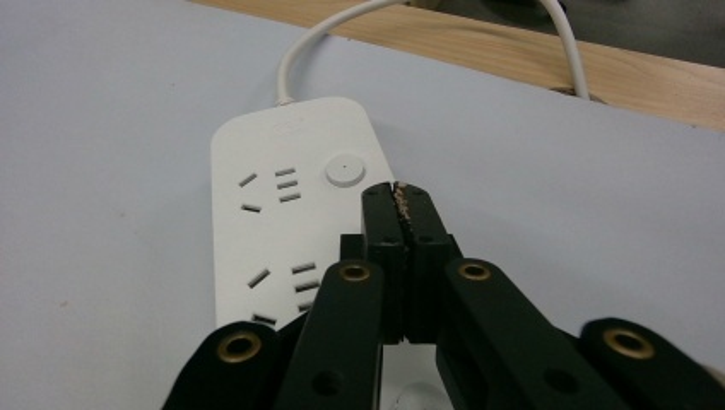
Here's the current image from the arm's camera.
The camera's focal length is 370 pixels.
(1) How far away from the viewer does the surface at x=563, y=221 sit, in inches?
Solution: 6.3 inches
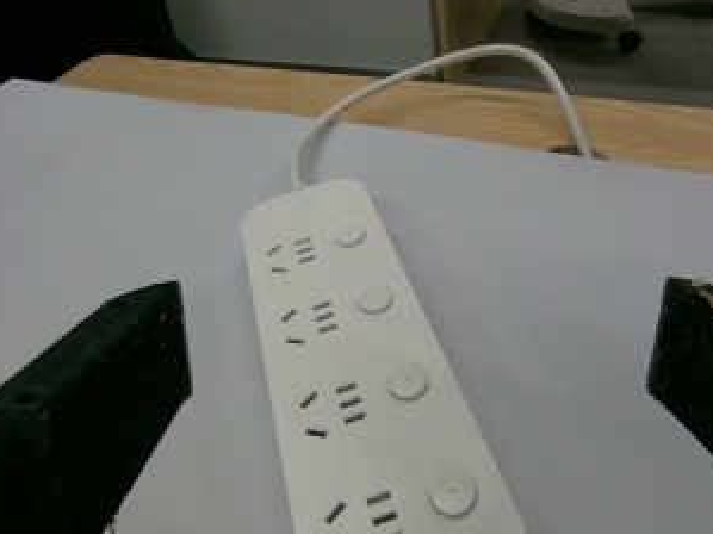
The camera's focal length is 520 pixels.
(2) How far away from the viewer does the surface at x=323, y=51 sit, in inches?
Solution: 60.6 inches
